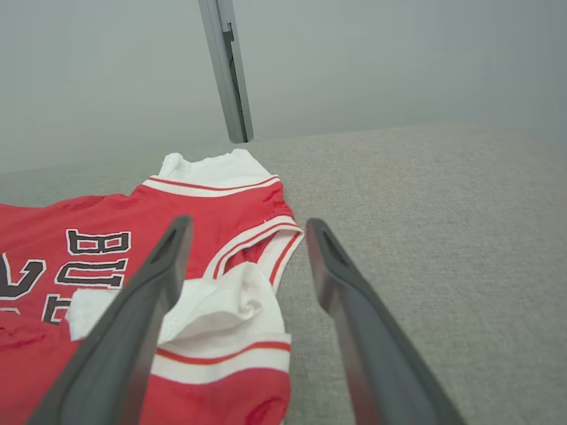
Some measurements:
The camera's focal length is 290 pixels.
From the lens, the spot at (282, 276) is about 21.3 cm away.
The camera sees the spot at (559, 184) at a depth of 27.9 cm.
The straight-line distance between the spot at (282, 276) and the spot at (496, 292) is 13.8 cm.
